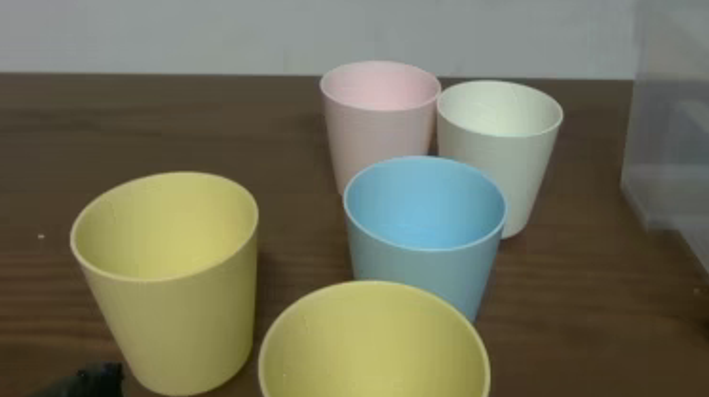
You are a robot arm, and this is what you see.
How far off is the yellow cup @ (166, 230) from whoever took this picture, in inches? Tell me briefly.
Relative to the camera, the yellow cup @ (166, 230) sits at a depth of 11.5 inches.
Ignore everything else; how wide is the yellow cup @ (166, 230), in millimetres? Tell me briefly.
For the yellow cup @ (166, 230), the width is 65 millimetres.
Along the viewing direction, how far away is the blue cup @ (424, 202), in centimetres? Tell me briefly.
From the viewpoint of this photo, the blue cup @ (424, 202) is 32.1 centimetres away.
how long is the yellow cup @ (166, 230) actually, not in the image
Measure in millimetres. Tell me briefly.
Based on the photo, the length of the yellow cup @ (166, 230) is estimated at 101 millimetres.
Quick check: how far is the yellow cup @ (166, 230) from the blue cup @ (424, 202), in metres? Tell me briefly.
The distance from the yellow cup @ (166, 230) to the blue cup @ (424, 202) is 0.127 metres.
